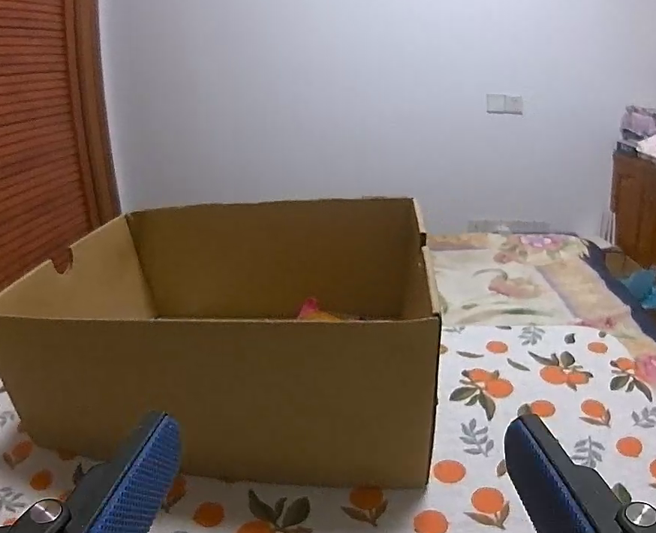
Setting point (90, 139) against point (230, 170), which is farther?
point (230, 170)

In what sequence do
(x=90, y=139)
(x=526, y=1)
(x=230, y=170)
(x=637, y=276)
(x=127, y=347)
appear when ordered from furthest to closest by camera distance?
1. (x=230, y=170)
2. (x=526, y=1)
3. (x=637, y=276)
4. (x=90, y=139)
5. (x=127, y=347)

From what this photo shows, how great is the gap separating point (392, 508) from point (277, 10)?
212.5cm

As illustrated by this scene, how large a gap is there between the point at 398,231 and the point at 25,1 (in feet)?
3.82

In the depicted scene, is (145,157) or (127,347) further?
(145,157)

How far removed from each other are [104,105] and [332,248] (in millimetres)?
2184

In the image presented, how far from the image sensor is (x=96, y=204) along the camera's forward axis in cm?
128.1

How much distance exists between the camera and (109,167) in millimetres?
2142

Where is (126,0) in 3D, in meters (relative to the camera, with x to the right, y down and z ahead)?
(-1.027, -1.361, 1.909)

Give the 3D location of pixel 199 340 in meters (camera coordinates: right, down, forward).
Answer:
(-0.066, 0.037, 0.229)

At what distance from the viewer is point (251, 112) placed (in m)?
2.09

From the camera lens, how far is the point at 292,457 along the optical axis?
0.26m

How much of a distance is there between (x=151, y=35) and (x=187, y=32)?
0.20 metres

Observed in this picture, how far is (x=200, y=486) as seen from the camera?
0.27 m

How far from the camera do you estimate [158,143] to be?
2193 millimetres

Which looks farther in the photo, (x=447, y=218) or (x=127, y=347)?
(x=447, y=218)

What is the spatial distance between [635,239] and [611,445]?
1947mm

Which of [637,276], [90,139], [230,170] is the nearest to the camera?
[90,139]

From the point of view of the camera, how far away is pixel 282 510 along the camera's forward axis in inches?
9.89

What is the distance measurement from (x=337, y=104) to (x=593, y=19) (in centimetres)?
132.4

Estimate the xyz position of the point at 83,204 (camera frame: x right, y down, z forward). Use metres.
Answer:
(-0.731, -0.192, 1.241)

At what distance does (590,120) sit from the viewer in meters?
1.90

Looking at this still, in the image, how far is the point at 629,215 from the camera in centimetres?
182.0
